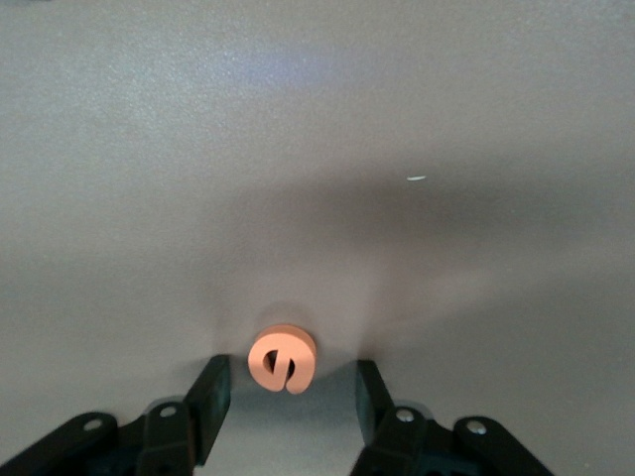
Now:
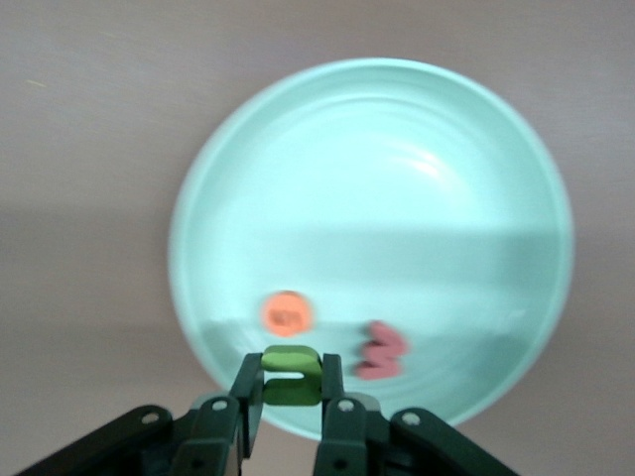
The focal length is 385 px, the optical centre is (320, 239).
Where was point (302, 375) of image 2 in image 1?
moved
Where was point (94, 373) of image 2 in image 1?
[598, 137]
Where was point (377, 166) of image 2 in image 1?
out of view
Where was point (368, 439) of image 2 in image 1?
on the gripper
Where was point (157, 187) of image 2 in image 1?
out of view
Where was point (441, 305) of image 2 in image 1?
out of view
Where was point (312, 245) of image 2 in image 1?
out of view
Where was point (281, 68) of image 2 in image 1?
out of view
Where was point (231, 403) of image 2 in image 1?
on the gripper
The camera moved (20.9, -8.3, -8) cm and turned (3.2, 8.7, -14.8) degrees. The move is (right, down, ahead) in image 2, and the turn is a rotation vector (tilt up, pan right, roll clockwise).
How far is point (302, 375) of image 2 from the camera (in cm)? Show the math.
Match in image 1: it moved, so can't triangulate
Depth ~ 14.4 cm
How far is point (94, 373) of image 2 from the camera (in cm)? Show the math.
Match in image 1: (598, 137)
Lens distortion: small
Corrected for the turn = (598, 137) rotated by (-3.2, -8.7, 14.8) degrees = (528, 227)
Parallax in x = 528 - 94 = 434 px
Pixels from centre = 528 - 320 = 208 px
Depth = (focal length * move right - pixels from centre * move ahead) / parallax = (385 * 20.9 - 208 * (-8)) / 434 = (8046.5 - (-1664)) / 434 = 9710.5 / 434 = 22.4 cm
